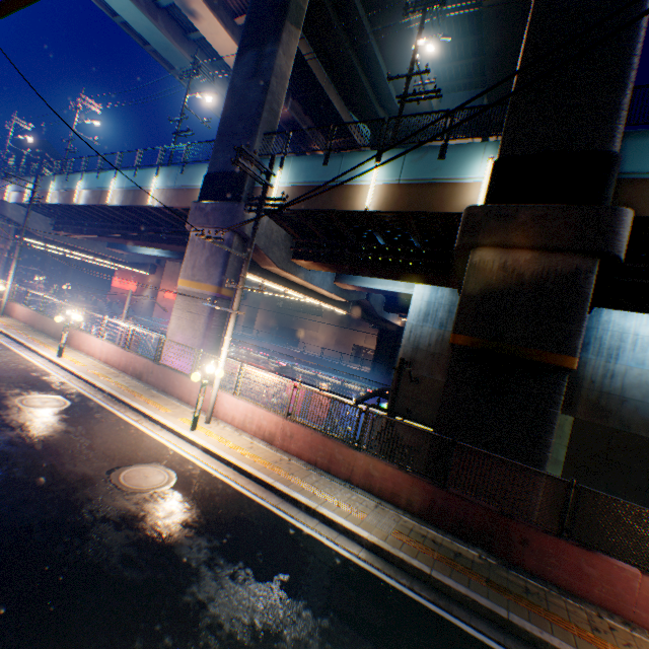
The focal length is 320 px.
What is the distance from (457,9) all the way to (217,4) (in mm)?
15794

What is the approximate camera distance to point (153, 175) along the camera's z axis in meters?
20.8

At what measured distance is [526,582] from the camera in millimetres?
6922

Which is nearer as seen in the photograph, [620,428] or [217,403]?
[217,403]

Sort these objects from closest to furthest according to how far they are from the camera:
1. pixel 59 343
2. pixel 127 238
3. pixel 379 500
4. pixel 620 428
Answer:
1. pixel 379 500
2. pixel 620 428
3. pixel 59 343
4. pixel 127 238

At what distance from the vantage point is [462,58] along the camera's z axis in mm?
23469

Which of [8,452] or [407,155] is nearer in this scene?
[8,452]

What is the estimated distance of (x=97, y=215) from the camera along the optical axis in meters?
28.2

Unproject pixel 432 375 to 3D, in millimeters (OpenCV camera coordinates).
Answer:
(6479, 3072, 19469)

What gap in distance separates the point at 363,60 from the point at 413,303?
1812cm

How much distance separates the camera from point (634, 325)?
15414 mm

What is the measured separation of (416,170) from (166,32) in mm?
25606

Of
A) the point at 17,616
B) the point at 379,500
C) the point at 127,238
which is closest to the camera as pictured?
the point at 17,616

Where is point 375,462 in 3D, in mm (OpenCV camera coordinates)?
(1456, 3936, 9227)

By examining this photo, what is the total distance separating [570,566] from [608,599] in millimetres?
754

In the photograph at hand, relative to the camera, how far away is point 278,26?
16.1 m

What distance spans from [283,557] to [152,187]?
22.1 meters

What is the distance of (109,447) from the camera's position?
874 centimetres

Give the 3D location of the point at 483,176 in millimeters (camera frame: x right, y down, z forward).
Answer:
(5414, -5034, 11070)

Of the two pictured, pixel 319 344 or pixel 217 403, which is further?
pixel 319 344

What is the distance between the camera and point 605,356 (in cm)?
1575

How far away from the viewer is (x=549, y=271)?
30.2 ft

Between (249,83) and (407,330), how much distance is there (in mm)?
16030
